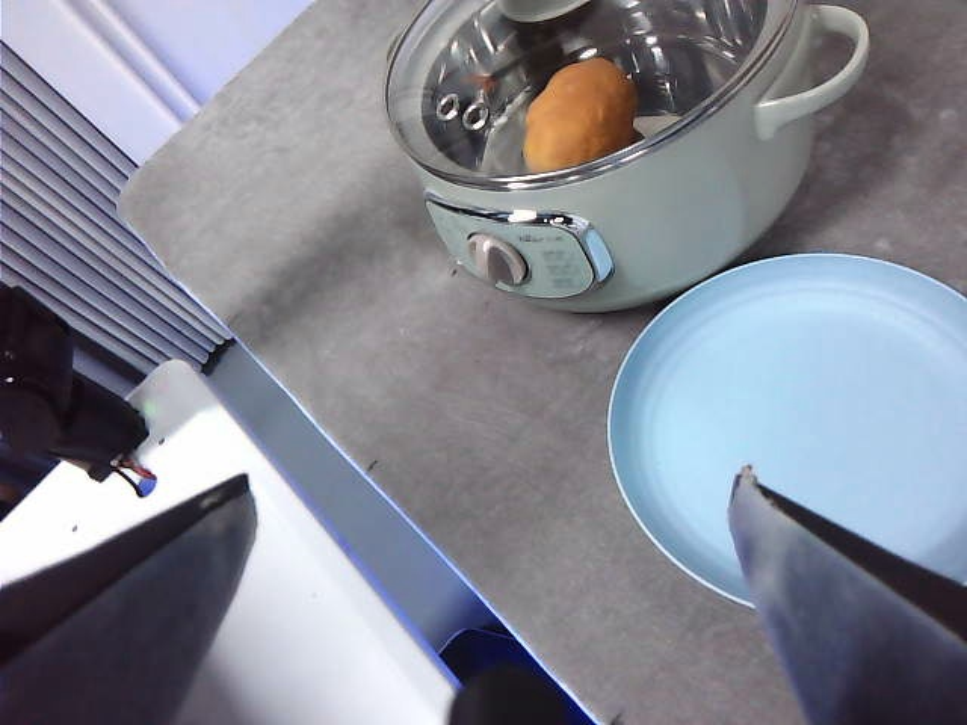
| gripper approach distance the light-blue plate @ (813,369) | 0.23 metres |
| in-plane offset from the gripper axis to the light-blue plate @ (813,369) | right 0.18 metres, down 0.07 metres |
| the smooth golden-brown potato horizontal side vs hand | right |
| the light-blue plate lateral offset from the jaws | right 0.18 metres |
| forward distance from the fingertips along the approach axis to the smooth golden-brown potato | 0.30 metres |
